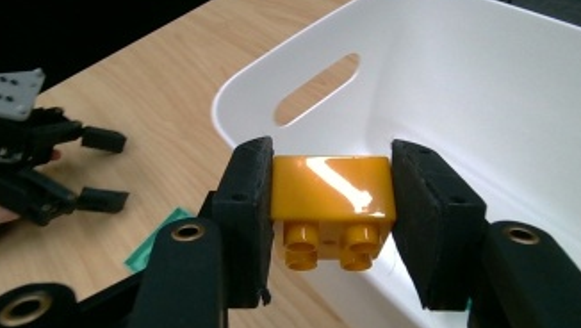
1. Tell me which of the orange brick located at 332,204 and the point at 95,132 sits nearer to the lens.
The orange brick located at 332,204, I think.
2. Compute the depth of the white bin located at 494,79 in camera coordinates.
I'd say 25.7 cm.
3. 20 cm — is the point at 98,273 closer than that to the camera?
no
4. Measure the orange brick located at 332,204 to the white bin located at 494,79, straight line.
Straight line: 21.7 cm.
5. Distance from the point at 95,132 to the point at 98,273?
Somewhere around 14.1 cm.
